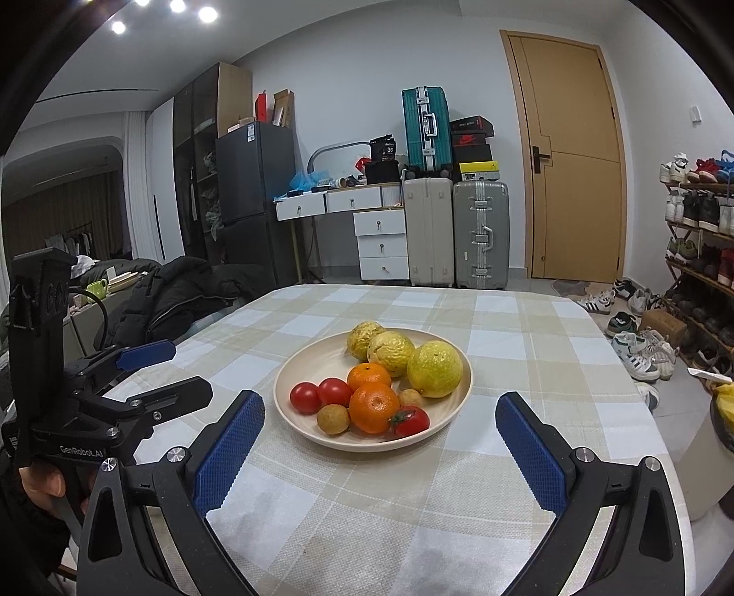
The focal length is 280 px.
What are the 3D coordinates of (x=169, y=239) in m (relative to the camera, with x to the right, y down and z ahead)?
(-2.808, -1.047, 2.890)

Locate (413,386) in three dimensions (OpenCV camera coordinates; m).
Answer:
(0.036, 0.073, 0.291)

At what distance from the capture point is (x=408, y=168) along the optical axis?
6.689ft

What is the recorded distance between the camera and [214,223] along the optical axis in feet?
9.57

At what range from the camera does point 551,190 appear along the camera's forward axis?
2.39 metres

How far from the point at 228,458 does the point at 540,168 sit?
10.793ft

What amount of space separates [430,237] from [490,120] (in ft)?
5.18

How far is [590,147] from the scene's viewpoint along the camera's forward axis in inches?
79.01

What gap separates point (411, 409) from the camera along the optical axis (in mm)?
244

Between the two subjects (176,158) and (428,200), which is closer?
(428,200)

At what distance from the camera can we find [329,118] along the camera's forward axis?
2542 mm

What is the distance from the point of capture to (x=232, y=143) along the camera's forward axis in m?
2.34

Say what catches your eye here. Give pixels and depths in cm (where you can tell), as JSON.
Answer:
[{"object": "yellow-filled bag", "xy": [724, 412]}, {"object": "dark jacket", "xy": [183, 293], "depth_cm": 80.5}, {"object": "cream plate", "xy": [302, 367], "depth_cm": 35.9}]

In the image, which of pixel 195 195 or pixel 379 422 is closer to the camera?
pixel 379 422

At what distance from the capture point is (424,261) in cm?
222.2

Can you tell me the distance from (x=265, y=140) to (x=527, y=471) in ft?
10.57

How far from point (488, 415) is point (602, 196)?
338.9 centimetres
